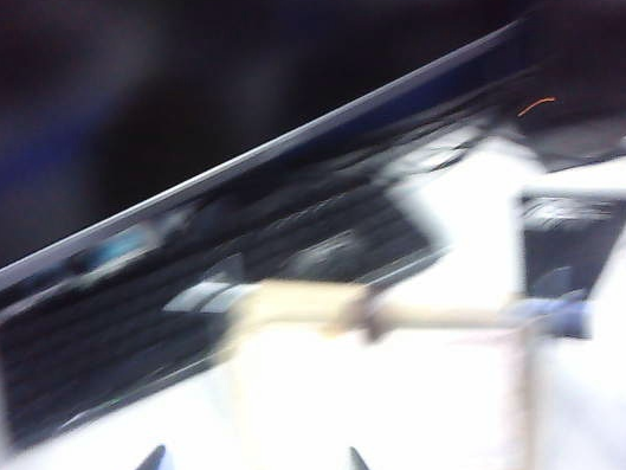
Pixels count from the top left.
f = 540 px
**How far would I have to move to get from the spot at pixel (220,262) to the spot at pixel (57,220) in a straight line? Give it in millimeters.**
164 mm

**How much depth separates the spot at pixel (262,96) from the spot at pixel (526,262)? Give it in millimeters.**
80 mm

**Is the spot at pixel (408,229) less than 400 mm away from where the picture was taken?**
No

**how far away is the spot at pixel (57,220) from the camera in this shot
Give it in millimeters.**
401 mm

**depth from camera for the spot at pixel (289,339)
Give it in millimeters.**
328 mm

